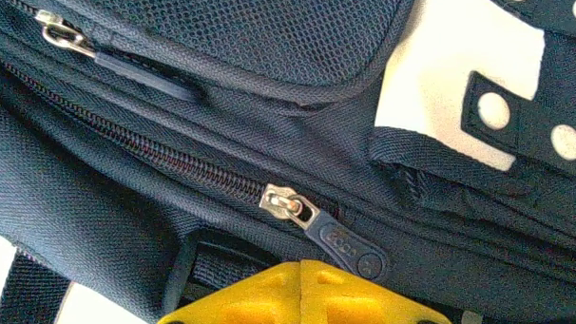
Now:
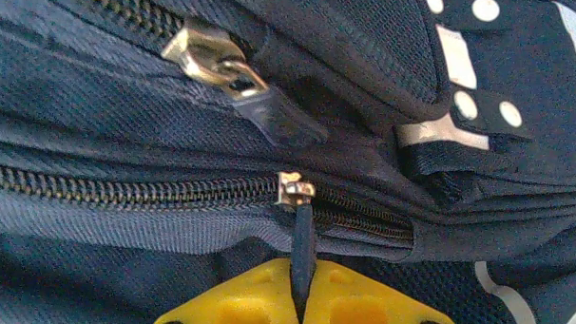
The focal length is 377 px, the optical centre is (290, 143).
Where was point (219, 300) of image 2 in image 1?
on the gripper
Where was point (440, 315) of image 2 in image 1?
on the gripper
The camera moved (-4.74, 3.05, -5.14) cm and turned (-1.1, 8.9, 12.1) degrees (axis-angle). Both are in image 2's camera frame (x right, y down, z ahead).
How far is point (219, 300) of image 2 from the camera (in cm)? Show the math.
Same point in image 1: it moves with the camera, so can't triangulate
Estimated depth ≈ 7.1 cm
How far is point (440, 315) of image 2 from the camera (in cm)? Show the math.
Same point in image 1: it moves with the camera, so can't triangulate
Estimated depth ≈ 6.4 cm
